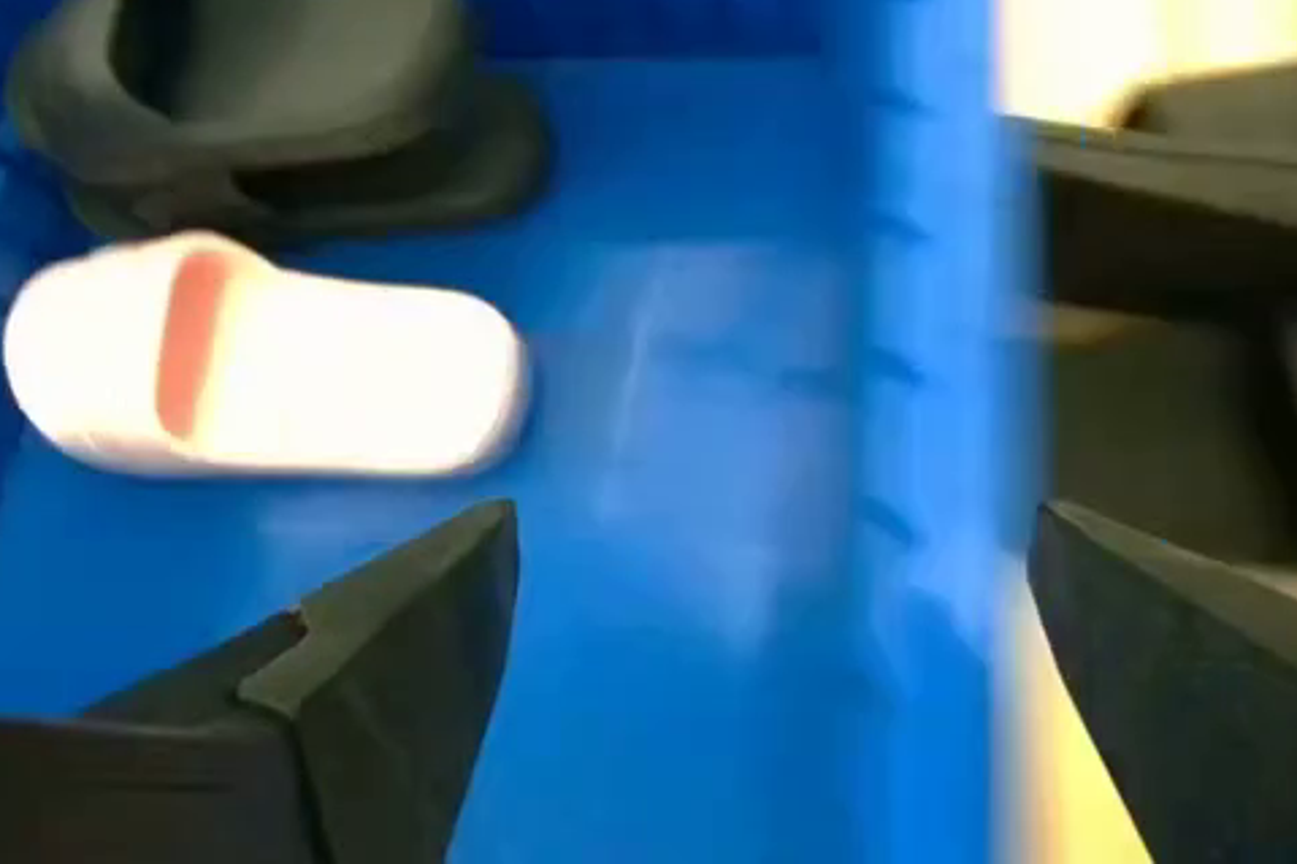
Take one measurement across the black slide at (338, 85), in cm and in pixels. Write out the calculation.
Real size: about 22.0 cm
Edge pixels: (9, 73), (526, 92)
Size in the image = sqrt((526 - 9)^2 + (92 - 73)^2) = 517 px
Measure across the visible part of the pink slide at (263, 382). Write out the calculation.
Real size: about 8.5 cm
Edge pixels: (262, 474), (265, 260)
Size in the image = sqrt((265 - 262)^2 + (474 - 260)^2) = 214 px
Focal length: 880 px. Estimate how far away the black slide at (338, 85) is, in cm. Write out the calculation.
Depth = focal length * real size / size in the image = 880 * 22.0 / 517 = 37.4 cm
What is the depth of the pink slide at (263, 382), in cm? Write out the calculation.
Depth = focal length * real size / size in the image = 880 * 8.5 / 214 = 35.0 cm
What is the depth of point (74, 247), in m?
0.434
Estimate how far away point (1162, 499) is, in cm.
32.3
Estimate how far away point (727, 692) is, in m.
0.342
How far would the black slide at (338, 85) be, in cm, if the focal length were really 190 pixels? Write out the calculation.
Depth = focal length * real size / size in the image = 190 * 22.0 / 517 = 8.1 cm
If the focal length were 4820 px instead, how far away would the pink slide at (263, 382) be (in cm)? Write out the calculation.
Depth = focal length * real size / size in the image = 4820 * 8.5 / 214 = 191.4 cm
